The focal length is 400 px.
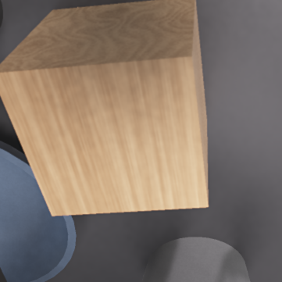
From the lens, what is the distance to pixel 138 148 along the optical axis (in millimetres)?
100

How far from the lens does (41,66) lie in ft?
0.303

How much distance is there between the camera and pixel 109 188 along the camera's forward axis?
10.9 cm

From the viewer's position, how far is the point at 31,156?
0.106 metres

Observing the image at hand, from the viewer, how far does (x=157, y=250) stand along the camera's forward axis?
18.8cm

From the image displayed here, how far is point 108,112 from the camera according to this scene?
0.095 metres

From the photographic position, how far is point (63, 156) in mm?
105

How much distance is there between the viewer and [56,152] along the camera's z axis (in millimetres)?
104

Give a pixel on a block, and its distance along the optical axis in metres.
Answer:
(112,107), 0.094 metres
